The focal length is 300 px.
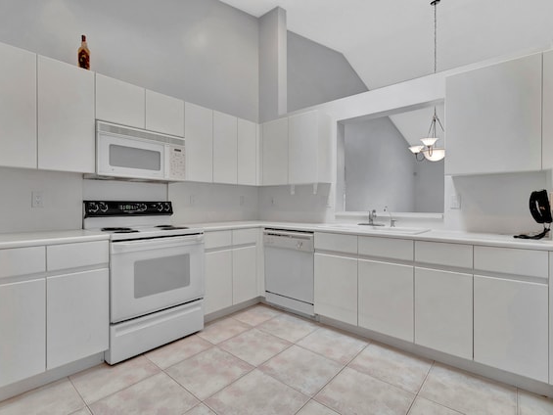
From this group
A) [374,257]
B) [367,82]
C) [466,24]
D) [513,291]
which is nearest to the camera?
[513,291]

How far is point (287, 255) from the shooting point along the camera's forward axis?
306 centimetres

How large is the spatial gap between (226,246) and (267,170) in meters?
1.18

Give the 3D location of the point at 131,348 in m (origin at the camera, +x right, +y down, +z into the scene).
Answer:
(-1.07, 1.04, 2.15)

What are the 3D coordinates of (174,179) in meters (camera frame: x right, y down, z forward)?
(-0.97, -0.27, 2.81)

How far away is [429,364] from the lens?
2.18 metres

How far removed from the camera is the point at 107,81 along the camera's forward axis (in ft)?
7.68

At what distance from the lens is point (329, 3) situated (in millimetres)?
3725

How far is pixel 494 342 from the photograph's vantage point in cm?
194

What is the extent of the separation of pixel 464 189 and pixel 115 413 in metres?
2.92

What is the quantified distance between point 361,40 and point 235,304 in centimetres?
431

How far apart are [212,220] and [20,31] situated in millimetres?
2351

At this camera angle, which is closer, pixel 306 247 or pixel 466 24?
pixel 306 247

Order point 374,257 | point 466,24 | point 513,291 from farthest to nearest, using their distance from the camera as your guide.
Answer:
point 466,24, point 374,257, point 513,291

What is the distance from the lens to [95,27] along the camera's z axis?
2.59m

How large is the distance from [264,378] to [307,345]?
1.84ft

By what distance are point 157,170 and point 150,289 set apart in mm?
1049

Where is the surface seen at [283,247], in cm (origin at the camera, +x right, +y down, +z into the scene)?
(6, 41, 307)

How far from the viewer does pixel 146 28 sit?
297cm

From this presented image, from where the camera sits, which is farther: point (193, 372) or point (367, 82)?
point (367, 82)

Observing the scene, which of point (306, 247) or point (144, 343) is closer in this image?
point (144, 343)

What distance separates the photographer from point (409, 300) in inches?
89.5

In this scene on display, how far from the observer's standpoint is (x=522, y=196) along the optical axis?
7.64ft
